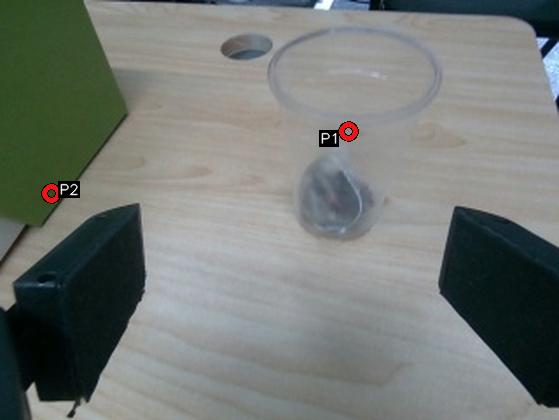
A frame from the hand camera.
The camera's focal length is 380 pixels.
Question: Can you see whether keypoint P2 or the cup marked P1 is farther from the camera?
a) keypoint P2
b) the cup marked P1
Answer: a)

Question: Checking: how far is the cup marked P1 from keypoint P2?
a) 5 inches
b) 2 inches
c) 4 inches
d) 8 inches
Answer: d)

